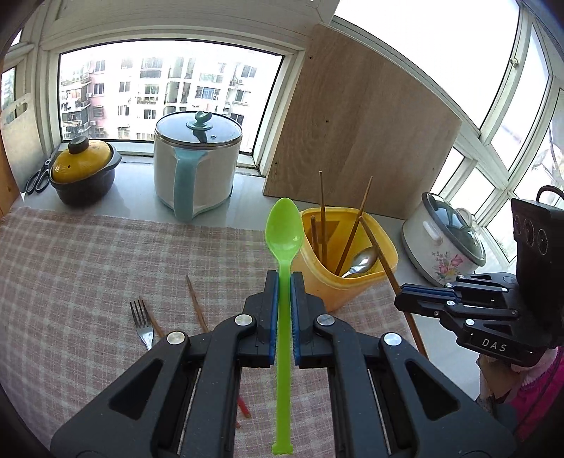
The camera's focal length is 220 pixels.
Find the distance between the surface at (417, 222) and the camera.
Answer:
0.482 m
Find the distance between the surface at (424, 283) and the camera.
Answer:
0.468 m
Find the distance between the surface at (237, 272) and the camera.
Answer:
0.337 m
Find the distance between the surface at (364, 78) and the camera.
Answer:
0.374 m
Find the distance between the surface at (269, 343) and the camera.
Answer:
0.071 m
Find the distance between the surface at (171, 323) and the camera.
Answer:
0.243 m
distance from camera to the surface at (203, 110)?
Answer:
0.469 m
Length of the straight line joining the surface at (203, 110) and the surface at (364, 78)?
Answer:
0.389 m
